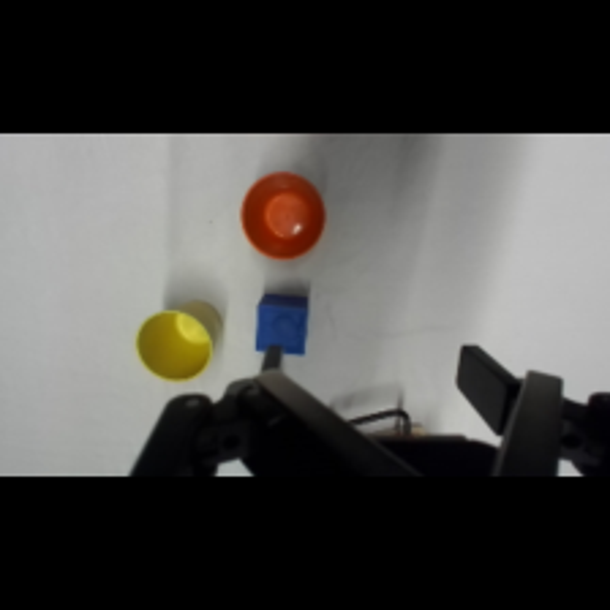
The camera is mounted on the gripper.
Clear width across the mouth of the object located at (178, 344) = 2.9in
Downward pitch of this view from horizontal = 76 deg
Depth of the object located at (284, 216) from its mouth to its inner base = 2.6in
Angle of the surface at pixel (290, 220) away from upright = 89 deg
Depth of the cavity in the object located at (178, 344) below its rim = 3.0in
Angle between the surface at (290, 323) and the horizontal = 5 deg
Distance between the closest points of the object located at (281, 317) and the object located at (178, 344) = 1.6in
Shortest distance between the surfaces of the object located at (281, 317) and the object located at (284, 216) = 2.0in
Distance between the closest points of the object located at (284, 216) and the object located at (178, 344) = 3.7in
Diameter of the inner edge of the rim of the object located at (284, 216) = 3.0in
